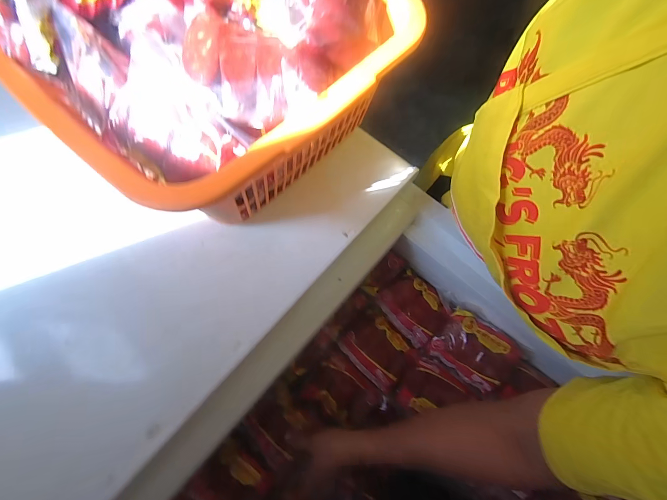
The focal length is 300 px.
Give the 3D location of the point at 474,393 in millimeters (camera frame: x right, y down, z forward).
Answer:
(227, 231, 483)

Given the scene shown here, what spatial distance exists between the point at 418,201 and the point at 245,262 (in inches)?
11.27

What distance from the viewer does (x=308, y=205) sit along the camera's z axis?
41.7 cm

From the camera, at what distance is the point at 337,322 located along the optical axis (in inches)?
20.87

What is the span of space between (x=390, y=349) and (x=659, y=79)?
0.46 meters

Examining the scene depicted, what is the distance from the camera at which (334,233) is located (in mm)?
408

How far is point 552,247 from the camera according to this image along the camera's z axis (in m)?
0.22

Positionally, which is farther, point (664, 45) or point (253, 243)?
point (253, 243)

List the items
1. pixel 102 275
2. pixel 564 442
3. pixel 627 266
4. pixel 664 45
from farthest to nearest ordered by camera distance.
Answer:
pixel 102 275, pixel 564 442, pixel 627 266, pixel 664 45

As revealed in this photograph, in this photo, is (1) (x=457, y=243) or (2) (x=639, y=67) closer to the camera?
(2) (x=639, y=67)

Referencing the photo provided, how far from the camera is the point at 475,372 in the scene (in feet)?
1.58

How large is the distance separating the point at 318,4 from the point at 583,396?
0.42 m

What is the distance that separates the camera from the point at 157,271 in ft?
1.28

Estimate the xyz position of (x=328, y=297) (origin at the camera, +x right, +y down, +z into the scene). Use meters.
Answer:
(-0.006, 0.068, 0.438)

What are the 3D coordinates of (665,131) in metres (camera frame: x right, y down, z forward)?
(0.174, -0.062, 0.158)

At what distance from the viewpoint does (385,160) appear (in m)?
0.45

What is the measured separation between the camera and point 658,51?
155mm

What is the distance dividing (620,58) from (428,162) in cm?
40.2

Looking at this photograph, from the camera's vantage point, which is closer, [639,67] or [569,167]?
[639,67]

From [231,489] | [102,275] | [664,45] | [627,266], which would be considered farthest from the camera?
[231,489]

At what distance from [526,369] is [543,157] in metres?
0.41

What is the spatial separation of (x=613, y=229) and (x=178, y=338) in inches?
16.75

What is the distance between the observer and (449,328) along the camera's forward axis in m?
0.51
